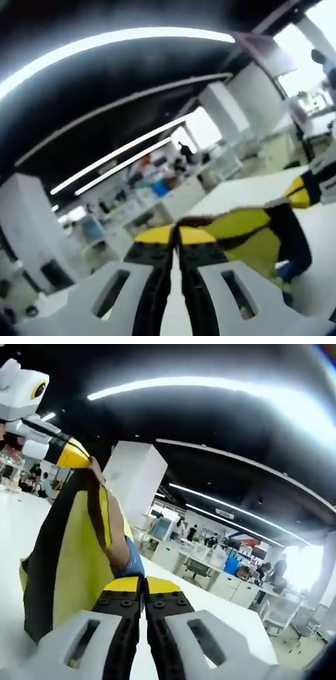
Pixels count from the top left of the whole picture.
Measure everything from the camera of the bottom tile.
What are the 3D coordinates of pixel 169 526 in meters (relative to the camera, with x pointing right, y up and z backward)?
(0.020, -0.247, -2.560)

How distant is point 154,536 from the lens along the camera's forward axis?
2696 millimetres

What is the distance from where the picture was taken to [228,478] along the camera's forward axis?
3.594 m

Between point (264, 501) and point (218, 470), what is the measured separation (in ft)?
5.950

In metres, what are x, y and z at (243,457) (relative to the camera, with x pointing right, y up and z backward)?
(1.437, 0.998, -2.376)

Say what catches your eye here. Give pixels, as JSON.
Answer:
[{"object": "garment", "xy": [66, 561]}]

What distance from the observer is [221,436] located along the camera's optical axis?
2378 mm

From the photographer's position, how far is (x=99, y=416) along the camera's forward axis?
9.023 ft

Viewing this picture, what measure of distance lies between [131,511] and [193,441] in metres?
2.043

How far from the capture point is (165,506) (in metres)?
6.050

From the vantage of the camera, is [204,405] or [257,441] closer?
[204,405]

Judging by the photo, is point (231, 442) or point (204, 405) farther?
point (231, 442)

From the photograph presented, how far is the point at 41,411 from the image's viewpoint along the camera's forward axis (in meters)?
2.529

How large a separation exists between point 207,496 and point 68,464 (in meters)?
5.134

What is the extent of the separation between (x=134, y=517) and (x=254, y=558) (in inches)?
176.67

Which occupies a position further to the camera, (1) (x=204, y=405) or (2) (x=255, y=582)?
(2) (x=255, y=582)

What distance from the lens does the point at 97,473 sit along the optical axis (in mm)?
174

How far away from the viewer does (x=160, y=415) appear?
236.8cm
